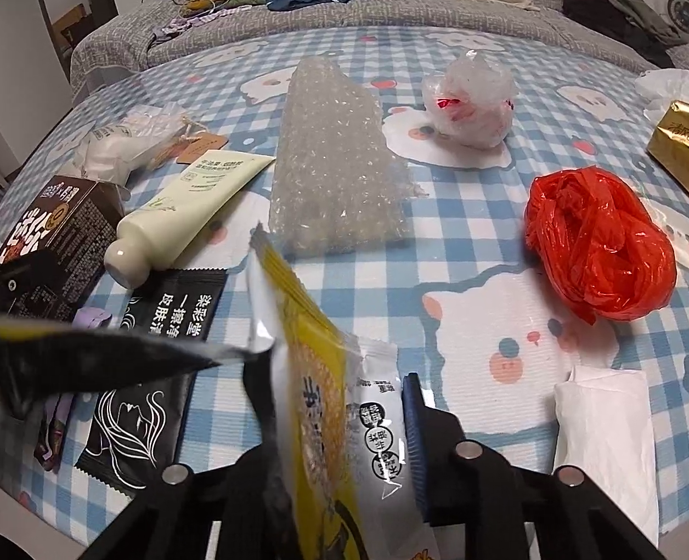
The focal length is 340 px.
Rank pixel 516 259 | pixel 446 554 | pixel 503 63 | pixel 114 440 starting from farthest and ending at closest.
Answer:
pixel 503 63
pixel 516 259
pixel 114 440
pixel 446 554

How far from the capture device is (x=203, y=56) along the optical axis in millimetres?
403

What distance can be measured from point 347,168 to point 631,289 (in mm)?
130

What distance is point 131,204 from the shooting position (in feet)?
0.698

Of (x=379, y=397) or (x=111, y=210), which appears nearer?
(x=379, y=397)

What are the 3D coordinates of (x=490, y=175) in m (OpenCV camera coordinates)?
(0.090, -0.068, 0.192)

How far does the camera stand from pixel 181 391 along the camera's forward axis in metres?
0.132

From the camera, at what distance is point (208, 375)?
0.451ft

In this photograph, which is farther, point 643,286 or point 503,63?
point 503,63

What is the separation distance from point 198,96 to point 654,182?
45.1cm

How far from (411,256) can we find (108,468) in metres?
0.183

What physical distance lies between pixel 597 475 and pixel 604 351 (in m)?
0.063

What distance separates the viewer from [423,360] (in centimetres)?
13.3

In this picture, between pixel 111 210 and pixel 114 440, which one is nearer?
pixel 114 440

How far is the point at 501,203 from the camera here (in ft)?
0.583

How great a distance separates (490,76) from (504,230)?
0.296 ft

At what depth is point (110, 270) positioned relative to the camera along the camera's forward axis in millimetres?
147

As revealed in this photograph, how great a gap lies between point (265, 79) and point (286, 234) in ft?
0.813

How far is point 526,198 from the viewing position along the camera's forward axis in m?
0.179

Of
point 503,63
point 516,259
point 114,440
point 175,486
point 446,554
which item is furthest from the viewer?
point 503,63

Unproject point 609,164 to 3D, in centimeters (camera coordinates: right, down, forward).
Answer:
(21.0, -9.9, 19.9)

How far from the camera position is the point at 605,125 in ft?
0.770

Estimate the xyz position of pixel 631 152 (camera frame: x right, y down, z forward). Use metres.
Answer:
(0.259, -0.126, 0.211)
